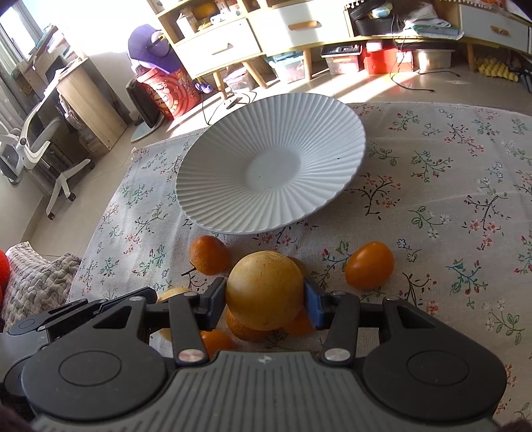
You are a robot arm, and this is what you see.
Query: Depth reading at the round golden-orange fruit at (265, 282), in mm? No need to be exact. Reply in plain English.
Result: Somewhere near 120 millimeters.
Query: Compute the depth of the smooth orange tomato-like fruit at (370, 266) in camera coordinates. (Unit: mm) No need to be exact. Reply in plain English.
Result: Roughly 155 millimeters.
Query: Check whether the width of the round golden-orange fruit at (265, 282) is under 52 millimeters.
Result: yes
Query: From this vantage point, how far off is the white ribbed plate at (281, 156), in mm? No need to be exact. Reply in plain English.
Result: Somewhere near 280 millimeters.
